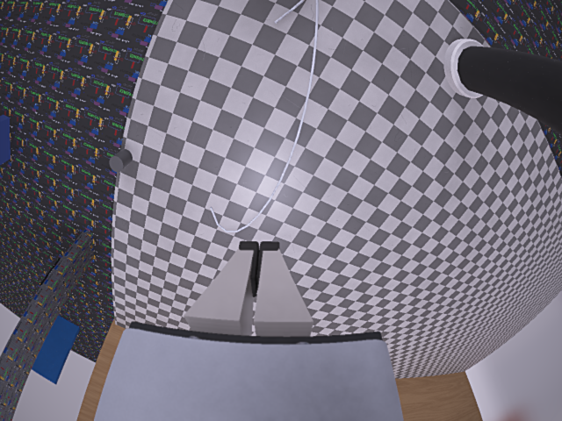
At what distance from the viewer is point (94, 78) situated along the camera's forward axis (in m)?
0.81

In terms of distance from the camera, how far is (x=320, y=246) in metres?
0.43

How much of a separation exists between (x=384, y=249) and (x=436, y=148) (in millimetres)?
207

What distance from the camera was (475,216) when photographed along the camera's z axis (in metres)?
0.40

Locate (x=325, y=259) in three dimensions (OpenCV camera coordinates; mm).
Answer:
(81, 89, 444)

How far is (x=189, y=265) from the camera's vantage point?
44.9 centimetres

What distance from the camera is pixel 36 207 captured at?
1.16 meters

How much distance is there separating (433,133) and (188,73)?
35.5cm

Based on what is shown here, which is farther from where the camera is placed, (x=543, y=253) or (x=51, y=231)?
(x=51, y=231)

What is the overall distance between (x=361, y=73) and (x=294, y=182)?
7.10 inches

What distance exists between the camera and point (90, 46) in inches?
28.30

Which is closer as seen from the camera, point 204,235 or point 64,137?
point 204,235

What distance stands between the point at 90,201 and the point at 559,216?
2089 millimetres

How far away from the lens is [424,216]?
39.8cm

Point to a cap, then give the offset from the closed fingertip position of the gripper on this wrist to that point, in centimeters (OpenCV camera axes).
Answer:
(120, 160), offset (-21.7, -9.1, 17.8)

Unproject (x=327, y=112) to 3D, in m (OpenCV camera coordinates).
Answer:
(0.061, -0.127, 0.305)

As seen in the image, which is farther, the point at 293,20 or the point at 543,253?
the point at 543,253

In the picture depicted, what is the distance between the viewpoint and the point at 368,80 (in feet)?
0.92
